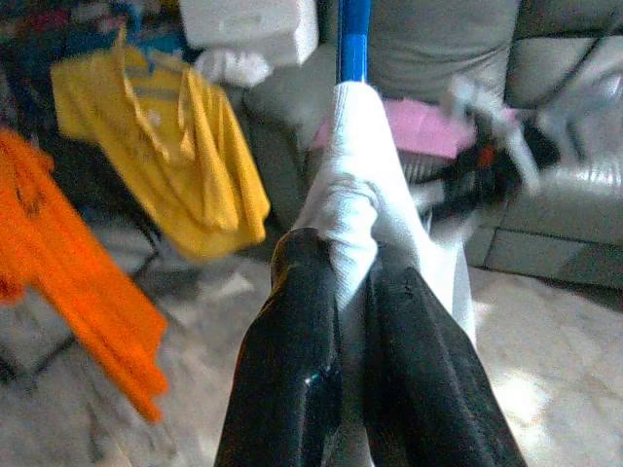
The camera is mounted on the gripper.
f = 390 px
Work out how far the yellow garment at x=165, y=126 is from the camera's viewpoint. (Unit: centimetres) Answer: Roughly 87.0 centimetres from the viewpoint.
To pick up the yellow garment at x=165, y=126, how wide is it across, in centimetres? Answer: Close to 31.8 centimetres.
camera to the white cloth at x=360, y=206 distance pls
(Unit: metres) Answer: Approximately 0.081 metres.
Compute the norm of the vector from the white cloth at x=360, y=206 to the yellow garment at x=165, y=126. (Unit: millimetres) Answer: The distance is about 889 millimetres.
